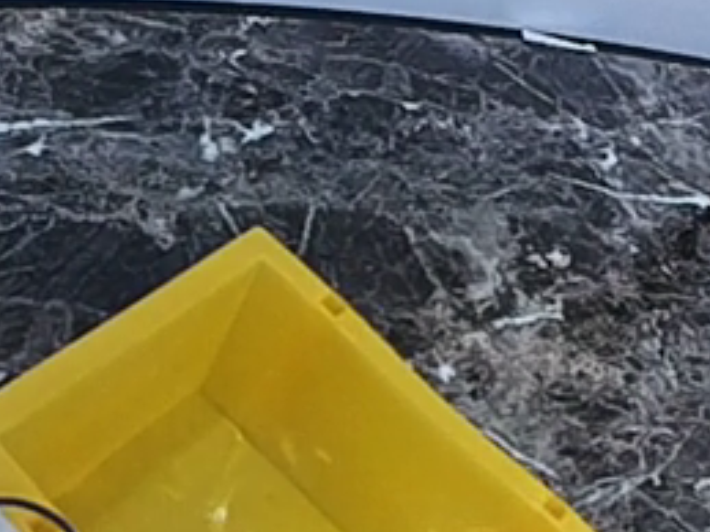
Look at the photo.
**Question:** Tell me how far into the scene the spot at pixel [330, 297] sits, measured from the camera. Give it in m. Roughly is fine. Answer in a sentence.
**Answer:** Its depth is about 0.28 m.

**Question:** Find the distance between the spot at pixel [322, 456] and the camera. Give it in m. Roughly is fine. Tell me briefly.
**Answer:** 0.30 m from the camera.

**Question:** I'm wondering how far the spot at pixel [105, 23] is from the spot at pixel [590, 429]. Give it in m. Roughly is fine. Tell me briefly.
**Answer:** Around 0.30 m, point to point.

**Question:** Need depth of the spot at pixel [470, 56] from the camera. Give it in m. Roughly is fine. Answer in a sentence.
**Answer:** It's roughly 0.54 m from the lens.

